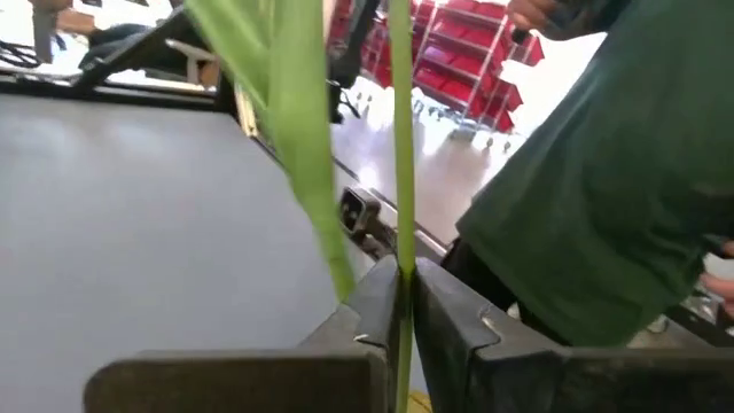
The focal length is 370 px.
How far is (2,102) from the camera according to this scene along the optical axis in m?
0.486

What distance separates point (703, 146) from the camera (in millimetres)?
477

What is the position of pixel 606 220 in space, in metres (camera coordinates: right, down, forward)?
(0.364, 0.017, 0.570)

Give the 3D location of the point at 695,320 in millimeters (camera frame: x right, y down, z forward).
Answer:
(1901, 647, 2153)

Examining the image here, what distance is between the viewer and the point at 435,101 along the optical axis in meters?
5.133

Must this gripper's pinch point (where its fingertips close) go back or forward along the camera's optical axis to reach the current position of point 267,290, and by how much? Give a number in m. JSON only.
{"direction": "forward", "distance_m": 0.228}

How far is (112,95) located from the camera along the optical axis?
0.594 metres

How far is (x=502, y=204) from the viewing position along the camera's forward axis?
643 mm

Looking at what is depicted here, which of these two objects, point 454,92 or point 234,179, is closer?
point 234,179

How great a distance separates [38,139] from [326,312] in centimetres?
40.7

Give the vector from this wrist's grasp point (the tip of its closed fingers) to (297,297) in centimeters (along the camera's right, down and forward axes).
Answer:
(-7.7, 6.1, 23.2)

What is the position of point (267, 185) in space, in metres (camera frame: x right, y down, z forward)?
(-0.143, -0.034, 0.515)

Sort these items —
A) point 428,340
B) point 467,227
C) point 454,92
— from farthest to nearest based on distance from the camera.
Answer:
point 454,92
point 467,227
point 428,340

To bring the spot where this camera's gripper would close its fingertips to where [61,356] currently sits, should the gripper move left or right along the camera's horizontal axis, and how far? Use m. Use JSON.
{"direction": "left", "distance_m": 0.204}

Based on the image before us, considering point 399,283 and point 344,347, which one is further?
point 399,283

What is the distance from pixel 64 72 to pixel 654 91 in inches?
33.74

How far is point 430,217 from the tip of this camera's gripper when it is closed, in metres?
2.674

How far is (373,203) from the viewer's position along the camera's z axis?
43.3 cm

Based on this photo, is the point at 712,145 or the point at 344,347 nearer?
the point at 344,347

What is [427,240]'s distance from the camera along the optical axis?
2413 millimetres

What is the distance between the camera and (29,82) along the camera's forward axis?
526 millimetres

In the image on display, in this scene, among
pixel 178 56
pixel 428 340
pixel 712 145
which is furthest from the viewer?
pixel 178 56

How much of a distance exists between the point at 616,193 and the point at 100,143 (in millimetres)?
716

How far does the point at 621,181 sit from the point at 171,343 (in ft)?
1.939

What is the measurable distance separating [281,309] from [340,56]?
0.645m

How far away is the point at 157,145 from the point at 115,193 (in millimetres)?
150

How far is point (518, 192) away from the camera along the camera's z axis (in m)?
0.622
